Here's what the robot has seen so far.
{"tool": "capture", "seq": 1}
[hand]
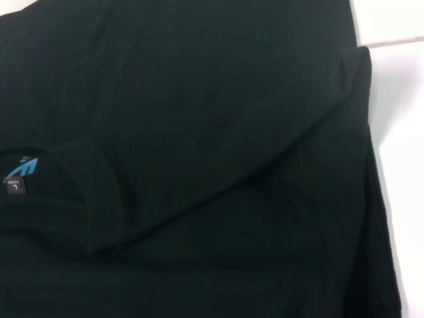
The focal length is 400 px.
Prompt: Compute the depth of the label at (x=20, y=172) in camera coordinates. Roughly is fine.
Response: 35 cm

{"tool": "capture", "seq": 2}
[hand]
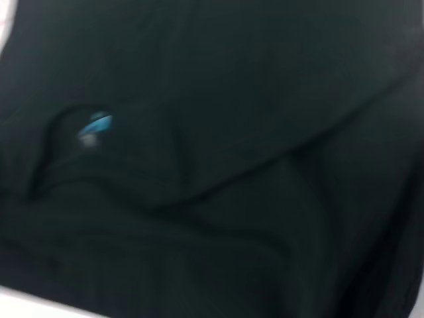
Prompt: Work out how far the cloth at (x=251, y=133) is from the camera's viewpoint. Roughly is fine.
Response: 29 cm

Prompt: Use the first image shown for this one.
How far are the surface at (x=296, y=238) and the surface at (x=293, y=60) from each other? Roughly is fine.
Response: 14 cm

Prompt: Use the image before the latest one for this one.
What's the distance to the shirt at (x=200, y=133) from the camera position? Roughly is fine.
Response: 30 cm

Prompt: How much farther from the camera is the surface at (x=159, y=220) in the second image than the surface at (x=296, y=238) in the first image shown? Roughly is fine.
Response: 6 cm

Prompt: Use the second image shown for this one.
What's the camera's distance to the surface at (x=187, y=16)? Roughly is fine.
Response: 38 cm

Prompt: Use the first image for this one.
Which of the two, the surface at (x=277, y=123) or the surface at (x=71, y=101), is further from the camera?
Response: the surface at (x=71, y=101)

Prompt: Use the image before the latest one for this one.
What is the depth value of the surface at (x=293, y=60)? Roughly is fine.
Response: 31 cm

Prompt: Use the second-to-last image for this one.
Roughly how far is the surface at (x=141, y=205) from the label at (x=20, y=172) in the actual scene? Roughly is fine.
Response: 14 cm

